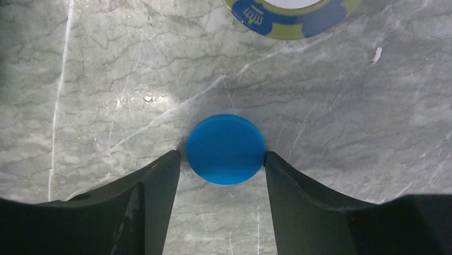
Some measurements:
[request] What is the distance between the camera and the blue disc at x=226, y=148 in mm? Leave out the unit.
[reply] 142
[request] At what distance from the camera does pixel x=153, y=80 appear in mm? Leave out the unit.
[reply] 131
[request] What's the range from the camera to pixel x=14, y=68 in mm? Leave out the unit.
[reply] 129
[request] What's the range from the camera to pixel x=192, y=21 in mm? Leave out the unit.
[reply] 117
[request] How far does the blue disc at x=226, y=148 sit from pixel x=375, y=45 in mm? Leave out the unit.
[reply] 100
